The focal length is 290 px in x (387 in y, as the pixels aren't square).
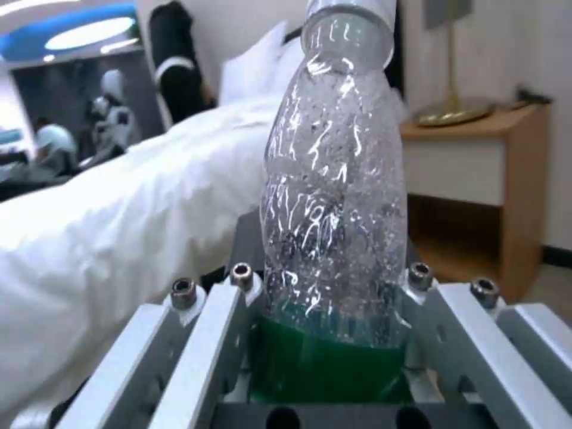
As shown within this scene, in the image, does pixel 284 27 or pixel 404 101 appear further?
pixel 284 27

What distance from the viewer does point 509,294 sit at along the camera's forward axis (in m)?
0.859

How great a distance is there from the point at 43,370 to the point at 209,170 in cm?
45.7

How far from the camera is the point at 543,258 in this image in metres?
1.005

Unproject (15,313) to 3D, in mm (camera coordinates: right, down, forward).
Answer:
(-506, 137, 539)

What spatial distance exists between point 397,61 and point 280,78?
60.5 centimetres

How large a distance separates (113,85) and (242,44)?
1.447 m

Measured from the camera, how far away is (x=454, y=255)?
1059mm

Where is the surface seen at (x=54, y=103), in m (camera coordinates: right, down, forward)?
(-2.546, -0.919, 3.160)

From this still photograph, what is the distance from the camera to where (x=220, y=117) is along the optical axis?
51.14 inches

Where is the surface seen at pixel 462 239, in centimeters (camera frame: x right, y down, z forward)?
(68.7, 7.0, 112.7)

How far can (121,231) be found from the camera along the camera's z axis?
0.628 meters

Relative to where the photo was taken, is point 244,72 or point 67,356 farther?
point 244,72

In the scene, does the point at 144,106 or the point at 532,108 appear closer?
the point at 532,108

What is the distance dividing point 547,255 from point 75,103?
160.53 inches

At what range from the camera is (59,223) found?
598 millimetres

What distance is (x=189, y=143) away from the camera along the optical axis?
922 mm

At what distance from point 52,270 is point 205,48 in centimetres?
229.2

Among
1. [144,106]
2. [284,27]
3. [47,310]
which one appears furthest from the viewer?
[144,106]

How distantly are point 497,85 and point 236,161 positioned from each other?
0.939 metres

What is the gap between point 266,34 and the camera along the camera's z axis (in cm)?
190.9

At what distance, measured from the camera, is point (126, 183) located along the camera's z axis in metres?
0.695

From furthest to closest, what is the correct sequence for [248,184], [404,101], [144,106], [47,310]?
[144,106]
[404,101]
[248,184]
[47,310]
